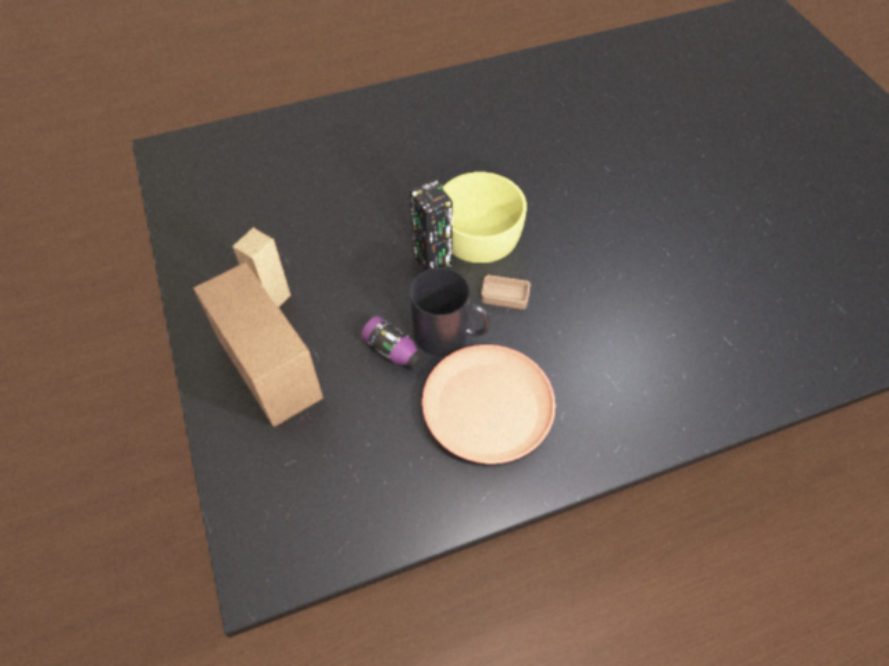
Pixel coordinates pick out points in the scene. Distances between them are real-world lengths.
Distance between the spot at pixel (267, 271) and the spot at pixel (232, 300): 10.8 centimetres
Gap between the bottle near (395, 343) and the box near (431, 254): 13.5 centimetres
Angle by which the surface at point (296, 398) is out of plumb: 0 degrees
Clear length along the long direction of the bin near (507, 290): 7.5 centimetres
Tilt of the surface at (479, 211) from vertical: 89 degrees
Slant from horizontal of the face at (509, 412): 0 degrees
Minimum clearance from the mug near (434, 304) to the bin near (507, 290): 5.4 centimetres
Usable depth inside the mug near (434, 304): 11.7 centimetres
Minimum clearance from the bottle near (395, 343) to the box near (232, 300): 10.7 centimetres
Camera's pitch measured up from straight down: 33 degrees
